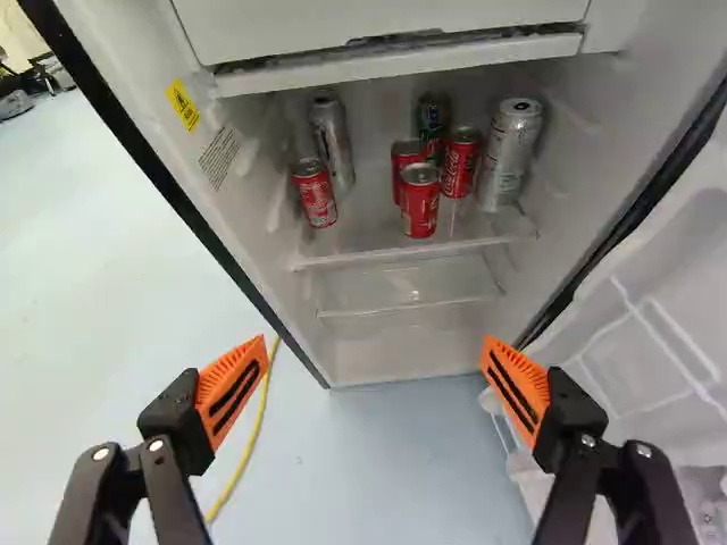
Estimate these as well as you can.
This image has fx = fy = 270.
> What's the minimum gripper opening that fits around the silver can seen at <516, 125>, in mm? Digits only.
67
> What's the minimum gripper opening that fits around the separate red can seen at <309, 175>, in mm? Digits only.
52
> What's the minimum gripper opening that fits around the short red can seen at <466, 139>, in mm? Digits only.
50
> Based on this photo, what's the distance between the separate red can seen at <309, 175> and the silver can seen at <516, 125>, in mm? Digits only.
289
